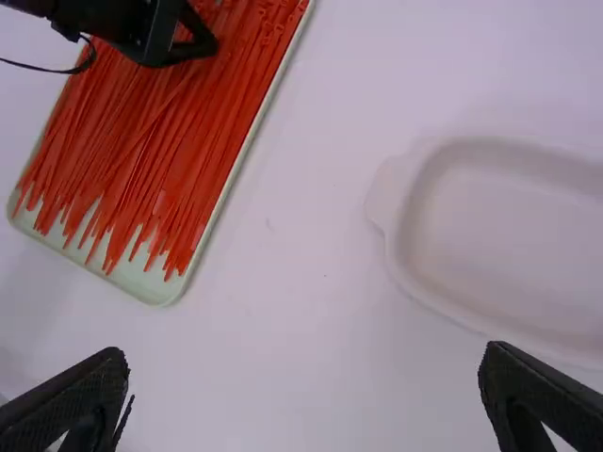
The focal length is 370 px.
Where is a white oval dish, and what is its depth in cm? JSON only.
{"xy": [508, 245], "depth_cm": 29.5}
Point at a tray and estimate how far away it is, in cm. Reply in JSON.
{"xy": [141, 282], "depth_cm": 37.6}
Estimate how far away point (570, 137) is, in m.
0.299
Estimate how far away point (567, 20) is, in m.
0.316
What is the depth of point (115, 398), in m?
0.089
